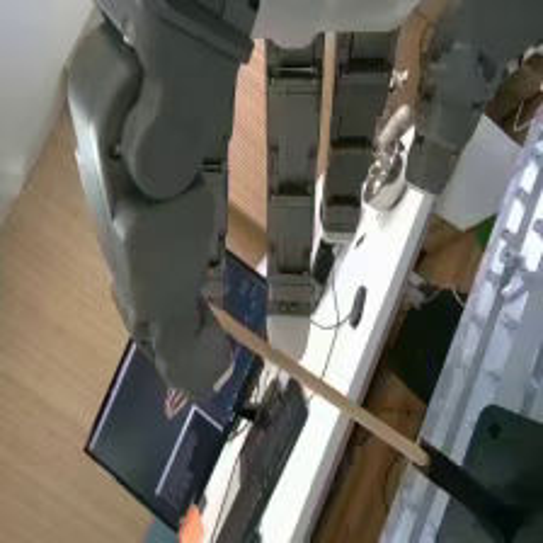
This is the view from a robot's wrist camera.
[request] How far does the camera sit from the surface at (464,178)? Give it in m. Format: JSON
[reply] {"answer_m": 0.582}
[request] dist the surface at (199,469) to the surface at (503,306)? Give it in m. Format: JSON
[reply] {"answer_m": 0.809}
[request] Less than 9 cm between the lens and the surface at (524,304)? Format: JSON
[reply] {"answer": false}
